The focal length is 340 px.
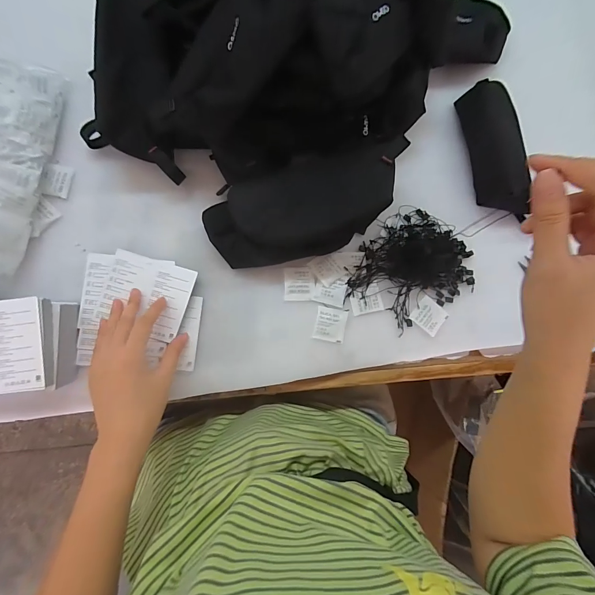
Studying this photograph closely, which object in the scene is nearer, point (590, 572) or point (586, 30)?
point (590, 572)

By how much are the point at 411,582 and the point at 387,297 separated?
292 millimetres

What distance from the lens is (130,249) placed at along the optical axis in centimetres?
41.1

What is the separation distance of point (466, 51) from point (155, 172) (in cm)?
46.4

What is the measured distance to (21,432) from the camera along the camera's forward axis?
108.2 cm

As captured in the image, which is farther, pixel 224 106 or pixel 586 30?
pixel 586 30

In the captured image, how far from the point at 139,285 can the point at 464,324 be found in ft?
1.38

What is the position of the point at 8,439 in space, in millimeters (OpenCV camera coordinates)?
(-920, 451, 1075)

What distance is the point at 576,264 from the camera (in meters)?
0.20

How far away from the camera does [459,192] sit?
0.47 m

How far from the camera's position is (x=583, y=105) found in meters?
0.56

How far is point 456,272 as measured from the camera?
0.46m

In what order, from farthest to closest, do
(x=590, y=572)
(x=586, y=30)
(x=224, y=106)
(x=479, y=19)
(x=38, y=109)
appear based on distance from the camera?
(x=586, y=30)
(x=479, y=19)
(x=38, y=109)
(x=224, y=106)
(x=590, y=572)

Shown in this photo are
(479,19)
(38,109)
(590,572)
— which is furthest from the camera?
(479,19)

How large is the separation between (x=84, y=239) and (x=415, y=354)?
0.44 metres

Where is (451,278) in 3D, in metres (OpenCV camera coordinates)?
(0.206, -0.025, 0.453)

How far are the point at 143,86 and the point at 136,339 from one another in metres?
0.28

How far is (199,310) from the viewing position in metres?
0.41

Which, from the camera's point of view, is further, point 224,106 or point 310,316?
point 310,316

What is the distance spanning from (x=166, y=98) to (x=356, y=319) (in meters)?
0.33

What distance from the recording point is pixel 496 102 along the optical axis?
1.567 ft

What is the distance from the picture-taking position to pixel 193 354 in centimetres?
40.6

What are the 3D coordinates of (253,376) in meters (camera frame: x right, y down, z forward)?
(-0.054, 0.098, 0.416)
